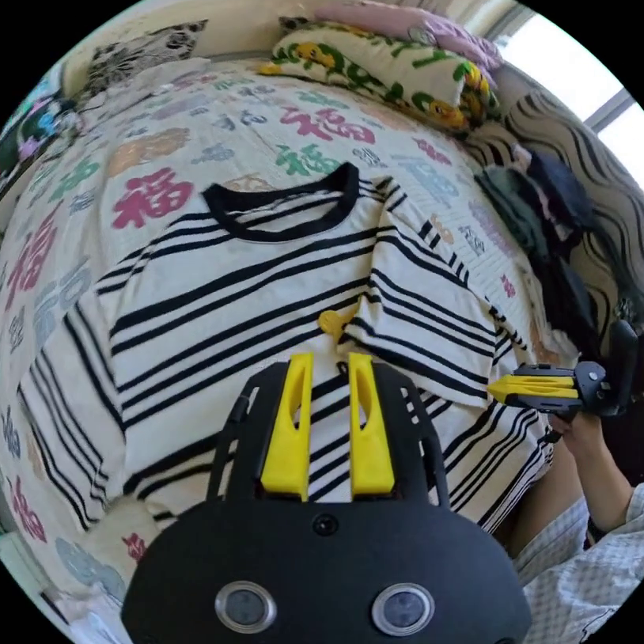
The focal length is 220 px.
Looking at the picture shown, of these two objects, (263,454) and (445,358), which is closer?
(263,454)

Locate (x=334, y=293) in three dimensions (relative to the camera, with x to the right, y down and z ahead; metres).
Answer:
(0.013, -0.032, 0.244)

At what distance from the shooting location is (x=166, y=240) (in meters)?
0.226

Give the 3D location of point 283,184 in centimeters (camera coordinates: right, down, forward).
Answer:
(-5.6, -19.8, 28.6)

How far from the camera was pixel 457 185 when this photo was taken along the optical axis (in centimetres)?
44.1

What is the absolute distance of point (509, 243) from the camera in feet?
1.388

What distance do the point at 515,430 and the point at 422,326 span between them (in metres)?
0.244

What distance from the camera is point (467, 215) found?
390 mm

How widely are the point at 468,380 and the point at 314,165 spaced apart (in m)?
0.390

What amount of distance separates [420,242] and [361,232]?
0.085 meters

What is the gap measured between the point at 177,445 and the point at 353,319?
0.211 meters

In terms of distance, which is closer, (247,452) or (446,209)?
(247,452)

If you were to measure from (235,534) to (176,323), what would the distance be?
0.213 metres

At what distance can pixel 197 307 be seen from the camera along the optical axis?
210 mm

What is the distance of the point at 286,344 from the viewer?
0.706 ft

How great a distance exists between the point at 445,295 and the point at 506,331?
130 millimetres

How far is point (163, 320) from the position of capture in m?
0.197

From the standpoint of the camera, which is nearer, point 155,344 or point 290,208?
point 155,344

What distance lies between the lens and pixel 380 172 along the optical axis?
35.2 centimetres

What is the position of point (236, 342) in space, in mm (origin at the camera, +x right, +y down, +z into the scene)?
(-84, 19, 206)

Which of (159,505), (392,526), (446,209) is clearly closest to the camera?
(392,526)

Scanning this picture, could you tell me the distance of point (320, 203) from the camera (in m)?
0.265

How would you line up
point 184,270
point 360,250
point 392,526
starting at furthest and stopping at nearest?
point 360,250
point 184,270
point 392,526
